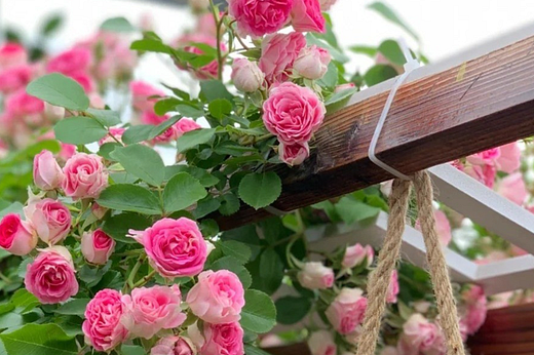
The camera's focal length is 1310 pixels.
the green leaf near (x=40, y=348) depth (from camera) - 713 mm
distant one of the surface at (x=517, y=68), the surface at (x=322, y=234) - The surface at (x=322, y=234)
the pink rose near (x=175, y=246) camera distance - 669 mm
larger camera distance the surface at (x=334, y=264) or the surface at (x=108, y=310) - The surface at (x=334, y=264)
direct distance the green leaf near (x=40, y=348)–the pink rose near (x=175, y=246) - 101 mm
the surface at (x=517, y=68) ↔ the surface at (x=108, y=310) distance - 238 mm
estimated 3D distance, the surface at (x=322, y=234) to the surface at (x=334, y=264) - 23 mm
